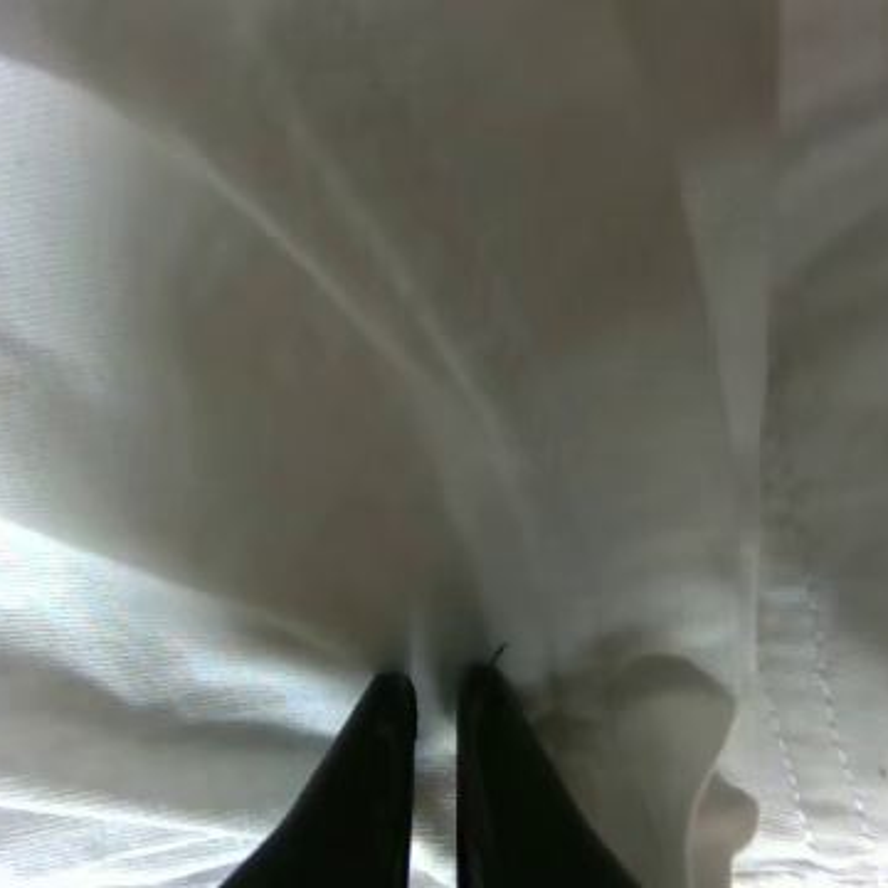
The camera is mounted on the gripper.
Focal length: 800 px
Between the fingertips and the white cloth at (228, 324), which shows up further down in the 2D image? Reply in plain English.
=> In the 2D image, the fingertips appear further down.
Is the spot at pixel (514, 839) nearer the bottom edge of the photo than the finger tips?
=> Yes.
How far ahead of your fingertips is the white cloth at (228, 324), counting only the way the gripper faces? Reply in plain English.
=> Along the gripper's pointing direction, the white cloth at (228, 324) lies ahead of the fingertips by 0.8 centimeters.
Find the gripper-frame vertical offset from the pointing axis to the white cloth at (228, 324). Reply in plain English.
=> The gripper's vertical error to the white cloth at (228, 324), expressed in its own frame, is 4.8 centimeters up.
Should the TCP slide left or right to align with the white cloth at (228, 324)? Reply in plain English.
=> To line up with the white cloth at (228, 324), the gripper must shift left.
